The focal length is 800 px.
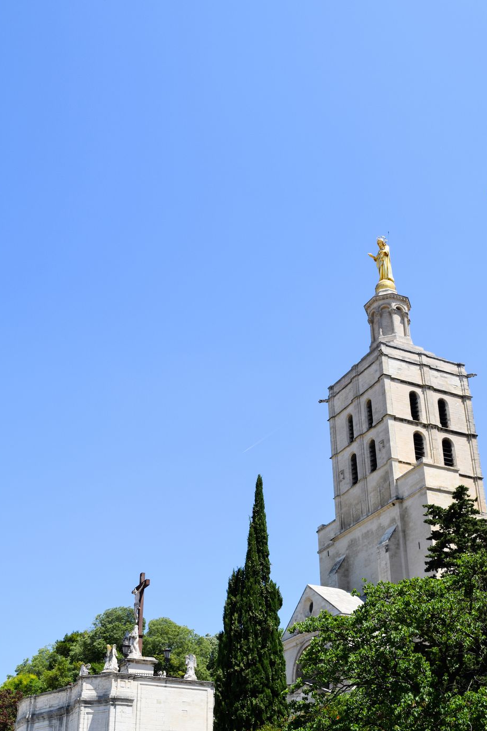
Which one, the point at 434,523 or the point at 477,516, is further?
the point at 477,516

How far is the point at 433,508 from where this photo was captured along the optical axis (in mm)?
29885

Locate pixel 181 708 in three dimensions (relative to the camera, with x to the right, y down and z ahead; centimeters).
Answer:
(-239, 1320, 3049)

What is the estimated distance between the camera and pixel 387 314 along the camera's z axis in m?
52.1

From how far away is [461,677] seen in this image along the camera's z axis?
17119 millimetres

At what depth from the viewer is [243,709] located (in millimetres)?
21823

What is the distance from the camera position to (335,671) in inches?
706

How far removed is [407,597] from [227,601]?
7919 mm

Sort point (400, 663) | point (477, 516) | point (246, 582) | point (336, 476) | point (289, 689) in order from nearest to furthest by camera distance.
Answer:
point (400, 663)
point (289, 689)
point (246, 582)
point (477, 516)
point (336, 476)

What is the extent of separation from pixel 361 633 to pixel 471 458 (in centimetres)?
3027

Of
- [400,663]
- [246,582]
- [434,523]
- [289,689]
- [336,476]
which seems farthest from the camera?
[336,476]

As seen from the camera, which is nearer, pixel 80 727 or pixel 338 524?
pixel 80 727

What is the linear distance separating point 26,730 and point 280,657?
48.7 feet

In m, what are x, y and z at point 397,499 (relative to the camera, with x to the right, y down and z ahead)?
(8.11, 7.02, 41.82)

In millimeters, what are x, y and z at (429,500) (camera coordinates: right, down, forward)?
(9213, 6654, 39332)

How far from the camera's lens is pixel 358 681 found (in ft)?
57.3

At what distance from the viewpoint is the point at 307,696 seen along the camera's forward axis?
67.2 ft

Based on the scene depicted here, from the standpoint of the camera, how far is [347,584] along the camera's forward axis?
44.5m

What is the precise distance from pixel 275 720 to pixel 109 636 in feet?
104

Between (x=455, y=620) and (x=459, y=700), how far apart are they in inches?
86.2

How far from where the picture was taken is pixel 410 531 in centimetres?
4043

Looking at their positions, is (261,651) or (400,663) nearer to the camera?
(400,663)

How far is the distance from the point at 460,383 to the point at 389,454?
327 inches
